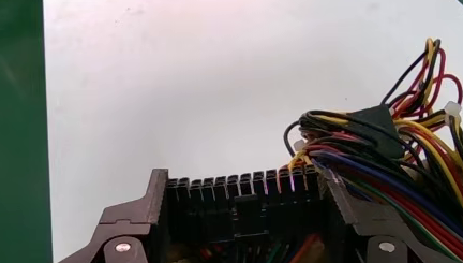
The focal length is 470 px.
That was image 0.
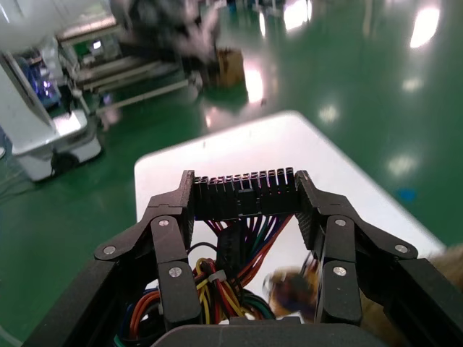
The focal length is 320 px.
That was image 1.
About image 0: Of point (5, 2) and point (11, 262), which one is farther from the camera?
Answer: point (5, 2)
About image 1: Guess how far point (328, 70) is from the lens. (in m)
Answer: The depth is 3.00m.
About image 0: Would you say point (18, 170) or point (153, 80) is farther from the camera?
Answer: Point (18, 170) sits farther back.
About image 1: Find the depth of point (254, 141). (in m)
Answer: About 1.03m from the camera.
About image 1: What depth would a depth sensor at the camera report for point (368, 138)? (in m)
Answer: Around 2.09m.
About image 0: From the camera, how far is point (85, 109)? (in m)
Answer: Somewhere near 0.64m.
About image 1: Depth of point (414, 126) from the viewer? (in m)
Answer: Around 2.08m.
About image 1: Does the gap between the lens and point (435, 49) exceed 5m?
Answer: Nope
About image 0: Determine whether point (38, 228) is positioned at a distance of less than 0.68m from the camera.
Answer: Nope
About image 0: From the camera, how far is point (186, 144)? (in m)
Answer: Roughly 0.58m.
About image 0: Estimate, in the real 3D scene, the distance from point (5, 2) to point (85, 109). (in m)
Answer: Close to 1.99m.
